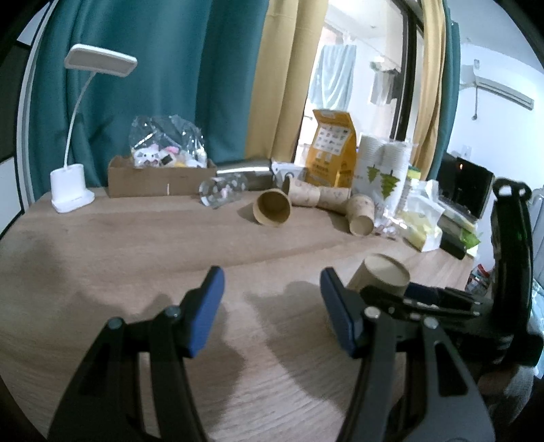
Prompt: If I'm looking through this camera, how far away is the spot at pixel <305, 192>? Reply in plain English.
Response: The camera sees the spot at pixel <305, 192> at a depth of 485 mm.

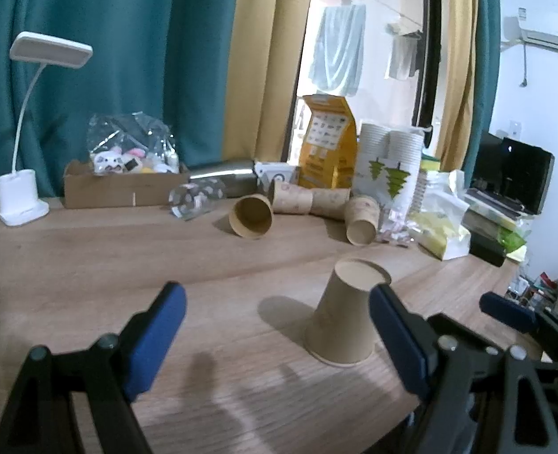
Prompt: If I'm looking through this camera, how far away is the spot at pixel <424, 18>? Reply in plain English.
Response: The camera sees the spot at pixel <424, 18> at a depth of 976 mm.

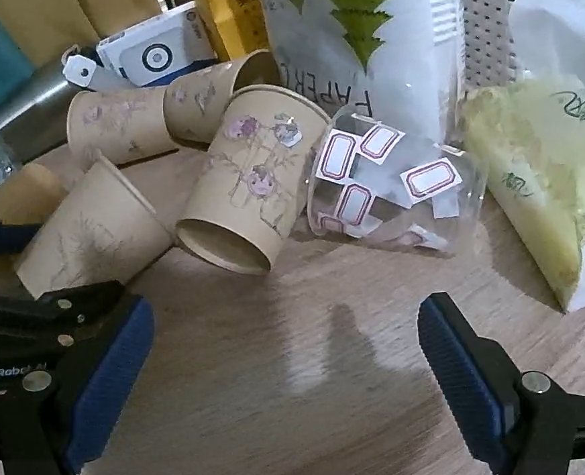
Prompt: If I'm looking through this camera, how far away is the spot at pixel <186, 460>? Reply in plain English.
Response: The camera sees the spot at pixel <186, 460> at a depth of 163 mm.

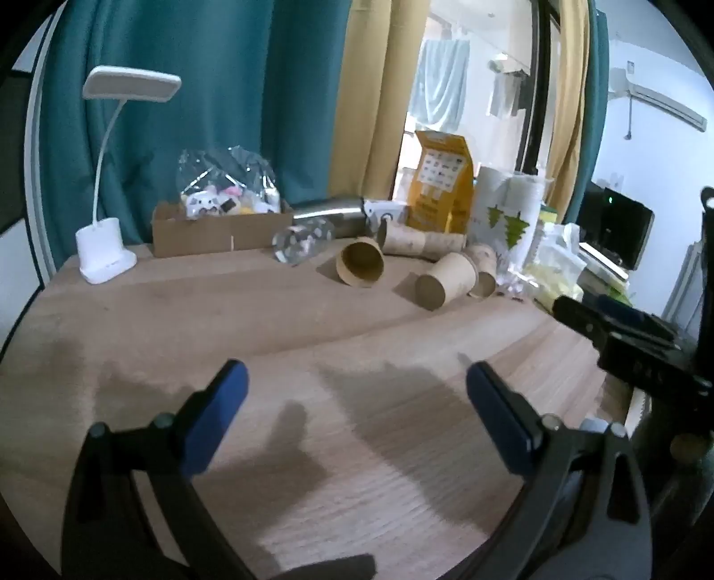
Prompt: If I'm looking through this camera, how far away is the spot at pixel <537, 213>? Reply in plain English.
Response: The camera sees the spot at pixel <537, 213> at a depth of 425 mm.

